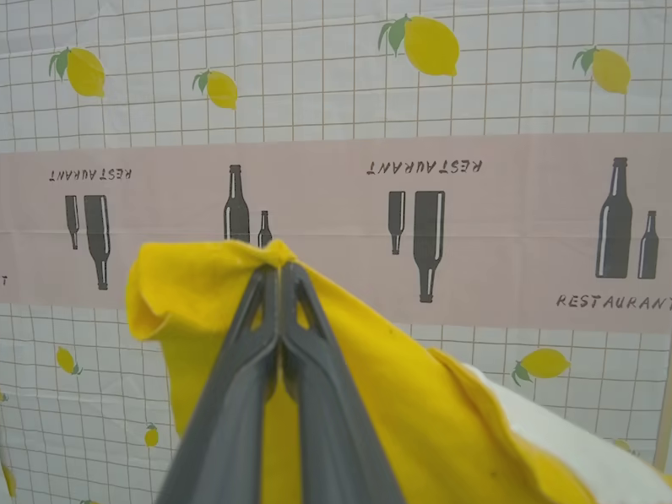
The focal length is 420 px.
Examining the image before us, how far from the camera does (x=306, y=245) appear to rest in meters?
0.693

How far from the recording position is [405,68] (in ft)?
2.160

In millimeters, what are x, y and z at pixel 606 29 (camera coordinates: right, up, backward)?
(390, 323, -649)

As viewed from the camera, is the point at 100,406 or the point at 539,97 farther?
the point at 100,406

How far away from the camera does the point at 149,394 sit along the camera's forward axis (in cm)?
73.9

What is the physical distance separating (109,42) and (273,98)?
0.312 meters

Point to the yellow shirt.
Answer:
[441,431]

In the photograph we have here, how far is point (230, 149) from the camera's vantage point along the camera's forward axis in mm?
676

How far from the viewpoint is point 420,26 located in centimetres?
65.0

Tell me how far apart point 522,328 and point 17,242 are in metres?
0.918

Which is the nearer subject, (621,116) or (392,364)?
(392,364)

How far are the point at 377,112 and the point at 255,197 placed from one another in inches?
9.35

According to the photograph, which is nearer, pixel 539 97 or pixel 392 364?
pixel 392 364

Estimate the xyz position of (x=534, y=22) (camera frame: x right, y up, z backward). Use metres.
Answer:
(0.290, 0.340, -0.649)

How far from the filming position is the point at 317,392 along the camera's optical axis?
0.232 ft

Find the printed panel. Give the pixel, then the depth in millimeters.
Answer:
[316, 86], 662 millimeters

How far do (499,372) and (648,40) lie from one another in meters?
0.540

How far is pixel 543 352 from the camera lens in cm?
71.2

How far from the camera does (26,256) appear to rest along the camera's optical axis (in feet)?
2.317
